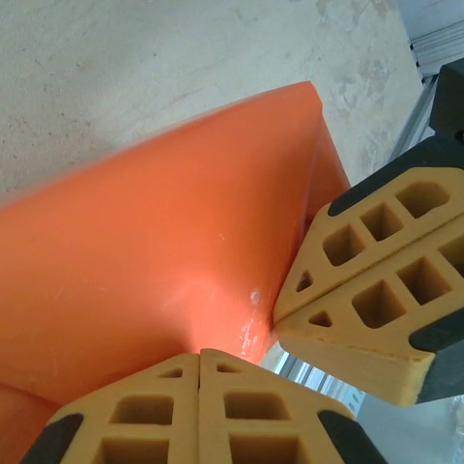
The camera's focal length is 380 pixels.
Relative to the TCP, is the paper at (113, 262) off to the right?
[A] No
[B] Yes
[A]
